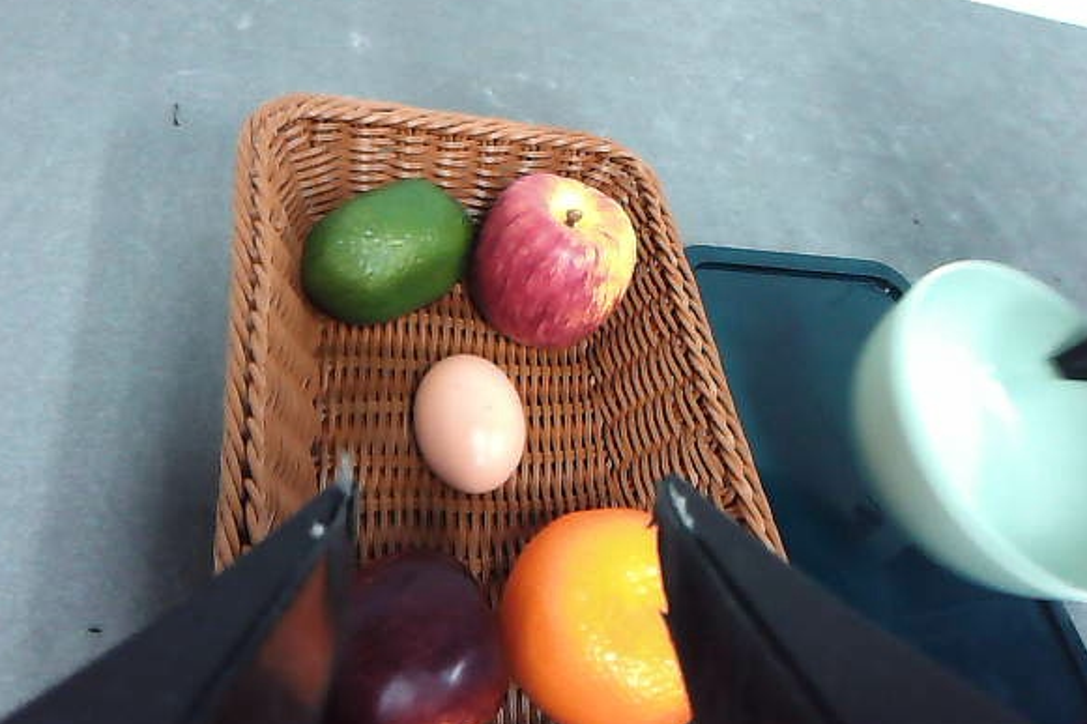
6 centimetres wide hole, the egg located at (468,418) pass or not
yes

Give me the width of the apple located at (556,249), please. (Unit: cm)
6.5 centimetres

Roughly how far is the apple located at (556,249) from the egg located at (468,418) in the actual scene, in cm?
7.9 centimetres

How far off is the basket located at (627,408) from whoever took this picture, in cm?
38.0 centimetres

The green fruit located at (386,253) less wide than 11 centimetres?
yes

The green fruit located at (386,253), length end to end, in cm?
7.6 centimetres

